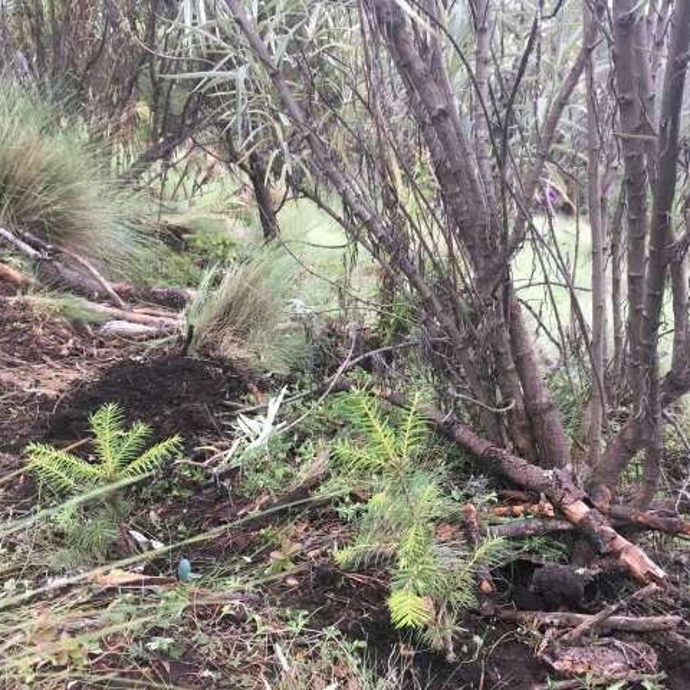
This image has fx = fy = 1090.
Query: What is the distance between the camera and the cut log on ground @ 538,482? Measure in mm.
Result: 2436 millimeters, roughly.
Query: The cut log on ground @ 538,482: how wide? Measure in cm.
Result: The cut log on ground @ 538,482: about 8.1 centimeters.
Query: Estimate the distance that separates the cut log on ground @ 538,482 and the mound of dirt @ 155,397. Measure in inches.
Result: Estimated: 40.5 inches.
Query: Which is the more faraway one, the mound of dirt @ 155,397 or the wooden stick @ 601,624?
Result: My answer is the mound of dirt.
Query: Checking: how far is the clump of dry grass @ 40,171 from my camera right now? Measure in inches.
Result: The camera is 144.9 inches from the clump of dry grass @ 40,171.
